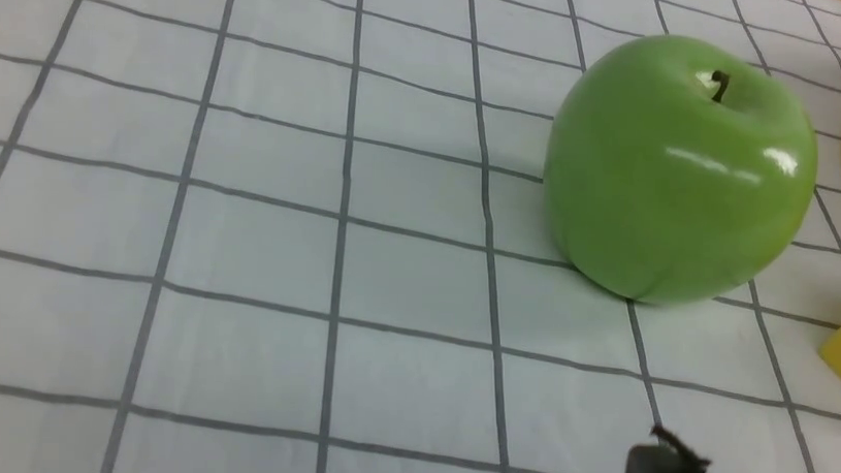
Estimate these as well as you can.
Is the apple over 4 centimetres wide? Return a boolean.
true

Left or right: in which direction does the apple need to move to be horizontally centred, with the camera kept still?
left

